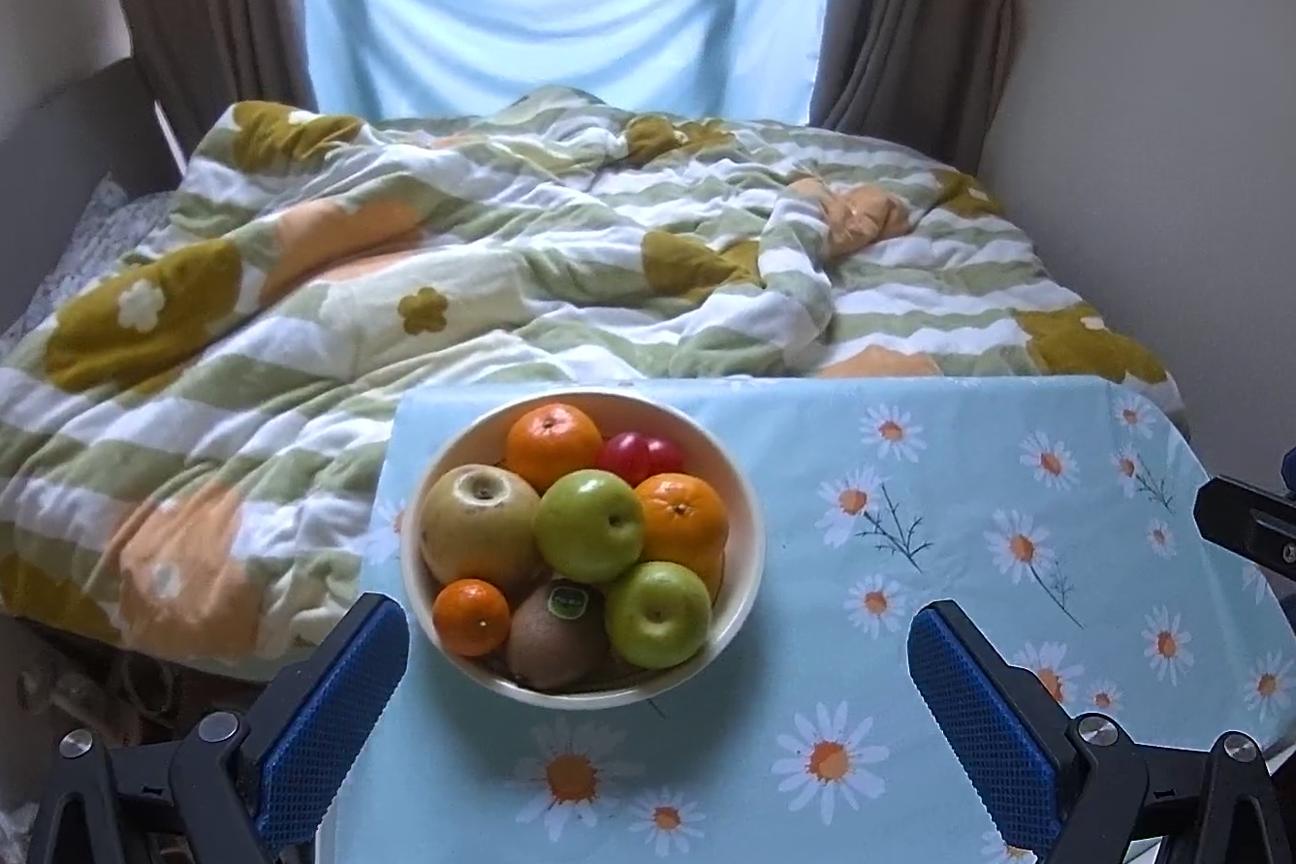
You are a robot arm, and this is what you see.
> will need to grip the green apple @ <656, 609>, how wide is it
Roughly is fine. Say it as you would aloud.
Five centimetres
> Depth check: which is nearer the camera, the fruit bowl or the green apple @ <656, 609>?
The green apple
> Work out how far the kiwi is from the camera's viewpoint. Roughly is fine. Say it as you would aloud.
Twenty-seven centimetres
